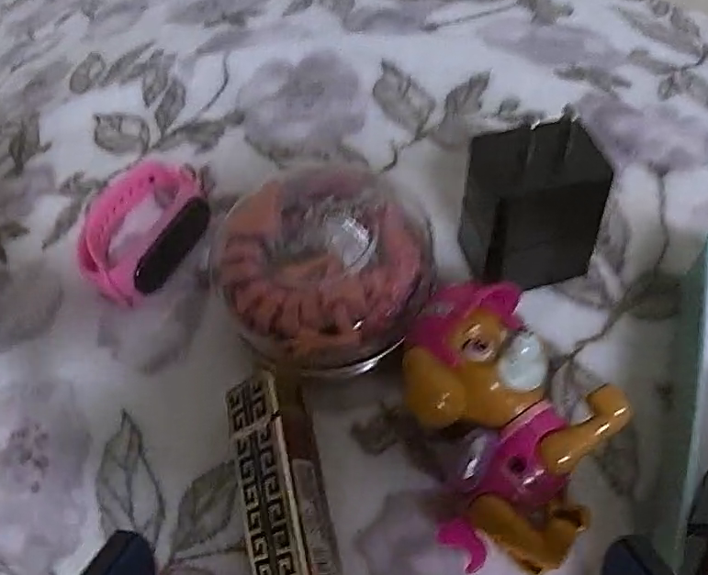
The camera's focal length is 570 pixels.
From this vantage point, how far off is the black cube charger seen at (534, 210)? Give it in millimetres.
153 millimetres.
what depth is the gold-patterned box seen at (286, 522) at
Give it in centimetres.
13.3 centimetres.
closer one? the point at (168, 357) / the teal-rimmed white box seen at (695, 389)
The teal-rimmed white box seen at (695, 389).
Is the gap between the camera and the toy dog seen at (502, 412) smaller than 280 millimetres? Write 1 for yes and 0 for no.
1
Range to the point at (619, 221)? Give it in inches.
7.7 inches.
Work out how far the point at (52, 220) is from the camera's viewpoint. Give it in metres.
0.235 metres.
